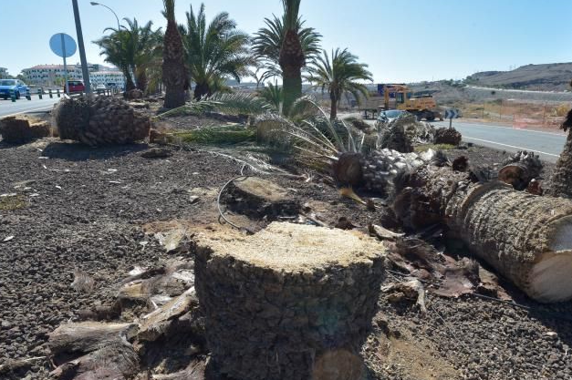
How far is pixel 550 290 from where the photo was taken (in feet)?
11.2

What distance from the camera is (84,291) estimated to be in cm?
334

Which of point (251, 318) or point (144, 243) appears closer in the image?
point (251, 318)

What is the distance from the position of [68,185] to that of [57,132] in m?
4.73

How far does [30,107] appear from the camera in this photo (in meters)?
24.6

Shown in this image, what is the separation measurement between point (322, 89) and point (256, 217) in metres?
20.7

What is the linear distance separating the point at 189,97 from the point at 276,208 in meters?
22.0

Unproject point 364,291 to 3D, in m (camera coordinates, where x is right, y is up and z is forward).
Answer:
(0.39, -0.50, 2.02)

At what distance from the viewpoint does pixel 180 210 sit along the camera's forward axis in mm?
5487

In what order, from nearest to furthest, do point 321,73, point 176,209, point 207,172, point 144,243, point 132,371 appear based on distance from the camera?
point 132,371, point 144,243, point 176,209, point 207,172, point 321,73

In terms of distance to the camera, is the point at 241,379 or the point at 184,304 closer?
the point at 241,379

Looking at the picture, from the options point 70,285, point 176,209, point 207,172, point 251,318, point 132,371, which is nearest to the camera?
point 251,318

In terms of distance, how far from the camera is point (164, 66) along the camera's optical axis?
1928 centimetres

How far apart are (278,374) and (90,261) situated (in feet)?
8.45

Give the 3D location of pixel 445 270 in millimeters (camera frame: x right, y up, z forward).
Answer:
(1537, -771, 3887)

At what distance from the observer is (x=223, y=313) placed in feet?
6.77

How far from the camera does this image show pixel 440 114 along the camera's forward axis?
33891 millimetres

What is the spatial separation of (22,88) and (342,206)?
37.5 meters

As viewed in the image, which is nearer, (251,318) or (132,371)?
(251,318)

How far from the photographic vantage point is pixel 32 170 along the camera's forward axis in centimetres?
733

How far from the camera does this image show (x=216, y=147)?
9625 millimetres

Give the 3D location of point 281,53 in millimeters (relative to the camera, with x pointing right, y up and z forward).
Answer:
(-173, 5868, 17717)

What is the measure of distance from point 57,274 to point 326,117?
6.53 metres
